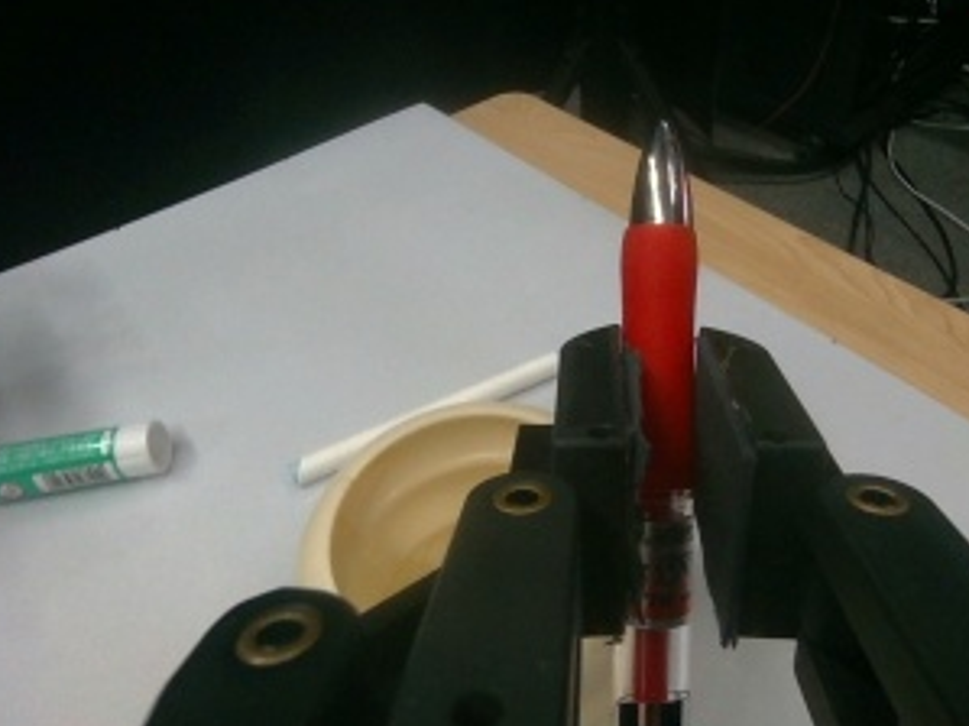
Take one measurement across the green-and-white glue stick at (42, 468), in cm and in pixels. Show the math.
Real size ≈ 2.6 cm
Edges: (37, 438), (47, 495)
Size in the image = √((47 - 37)² + (495 - 438)²) = 58 px
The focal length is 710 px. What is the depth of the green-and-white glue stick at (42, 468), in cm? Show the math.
Distance = focal length × real size / size in the image = 710 × 2.6 / 58 = 31.8 cm
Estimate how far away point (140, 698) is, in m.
0.261
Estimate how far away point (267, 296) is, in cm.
42.0
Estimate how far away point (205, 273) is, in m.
0.438
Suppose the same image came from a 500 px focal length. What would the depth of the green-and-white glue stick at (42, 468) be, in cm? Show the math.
Distance = focal length × real size / size in the image = 500 × 2.6 / 58 = 22.4 cm
